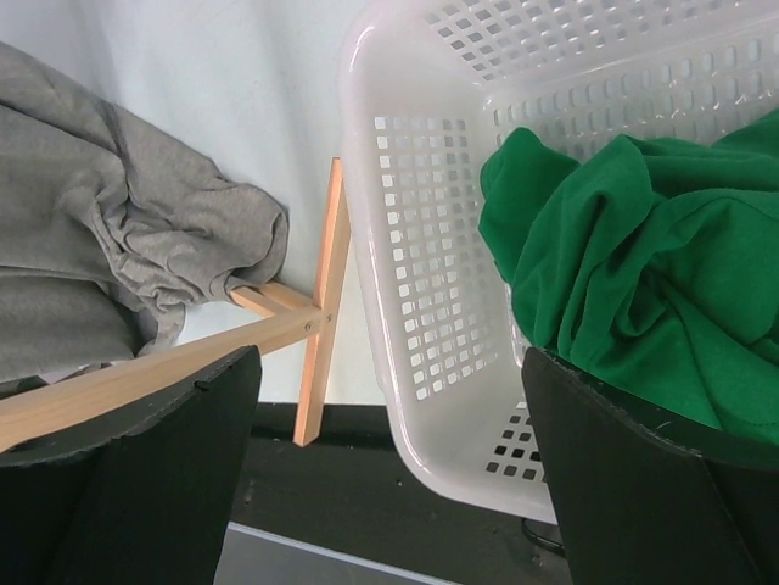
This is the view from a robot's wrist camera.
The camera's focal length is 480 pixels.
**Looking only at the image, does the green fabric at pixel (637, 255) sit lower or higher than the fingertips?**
higher

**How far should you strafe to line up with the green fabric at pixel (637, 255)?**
3.2 inches right

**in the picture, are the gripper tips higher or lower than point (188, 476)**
higher

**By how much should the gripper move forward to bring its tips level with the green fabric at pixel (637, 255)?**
1.2 inches

